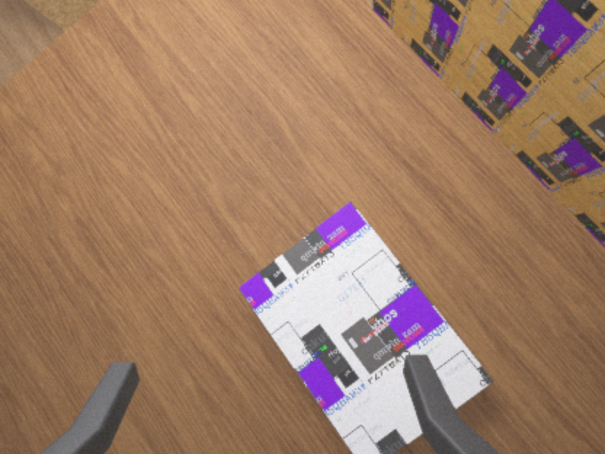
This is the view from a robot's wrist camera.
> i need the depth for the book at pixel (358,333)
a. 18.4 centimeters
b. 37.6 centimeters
b. 37.6 centimeters
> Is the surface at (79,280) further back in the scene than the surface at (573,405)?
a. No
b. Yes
b. Yes
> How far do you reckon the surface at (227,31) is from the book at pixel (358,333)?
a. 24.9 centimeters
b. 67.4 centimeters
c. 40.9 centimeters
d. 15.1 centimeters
c. 40.9 centimeters
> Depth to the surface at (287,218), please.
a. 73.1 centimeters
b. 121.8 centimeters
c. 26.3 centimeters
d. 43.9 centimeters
d. 43.9 centimeters
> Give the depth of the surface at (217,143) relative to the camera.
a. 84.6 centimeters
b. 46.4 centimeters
b. 46.4 centimeters
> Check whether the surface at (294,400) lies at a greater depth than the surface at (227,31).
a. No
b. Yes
a. No
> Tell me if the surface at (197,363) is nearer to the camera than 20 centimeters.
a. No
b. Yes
a. No
